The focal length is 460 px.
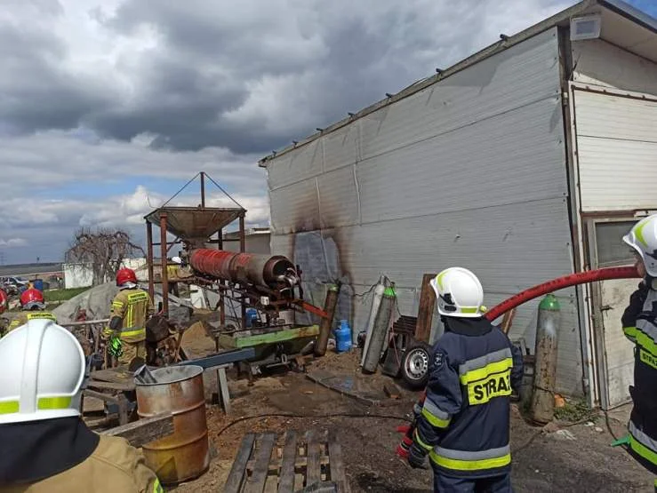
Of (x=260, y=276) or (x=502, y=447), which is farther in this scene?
(x=260, y=276)

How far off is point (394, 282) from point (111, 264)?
25.1 meters

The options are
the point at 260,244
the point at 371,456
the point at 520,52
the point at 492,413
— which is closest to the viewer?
the point at 492,413

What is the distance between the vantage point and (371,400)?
656 cm

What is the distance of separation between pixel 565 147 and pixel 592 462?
3668mm

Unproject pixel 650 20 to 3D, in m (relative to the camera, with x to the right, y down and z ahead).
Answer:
(4.04, -2.84, 5.77)

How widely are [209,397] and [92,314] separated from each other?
10316mm

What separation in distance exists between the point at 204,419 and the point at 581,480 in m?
3.69

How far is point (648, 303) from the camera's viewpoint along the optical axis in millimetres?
2584

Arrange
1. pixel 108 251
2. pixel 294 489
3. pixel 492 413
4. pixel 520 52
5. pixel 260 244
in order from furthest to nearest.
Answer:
1. pixel 108 251
2. pixel 260 244
3. pixel 520 52
4. pixel 294 489
5. pixel 492 413

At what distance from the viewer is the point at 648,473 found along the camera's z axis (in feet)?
14.4

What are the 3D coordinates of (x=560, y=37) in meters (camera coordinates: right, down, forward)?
(2.96, -2.67, 5.86)

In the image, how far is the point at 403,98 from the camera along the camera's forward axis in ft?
28.2

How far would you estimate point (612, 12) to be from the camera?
18.0 ft

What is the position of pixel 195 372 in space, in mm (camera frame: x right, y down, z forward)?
(-1397, 1322, 4809)

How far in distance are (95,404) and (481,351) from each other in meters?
6.60

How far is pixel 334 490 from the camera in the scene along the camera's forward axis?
306 cm

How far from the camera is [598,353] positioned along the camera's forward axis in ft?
18.9

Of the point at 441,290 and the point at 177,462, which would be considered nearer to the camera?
the point at 441,290

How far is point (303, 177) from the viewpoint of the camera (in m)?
12.0

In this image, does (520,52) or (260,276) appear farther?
(260,276)

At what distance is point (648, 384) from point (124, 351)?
6720mm

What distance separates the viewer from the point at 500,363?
258 centimetres
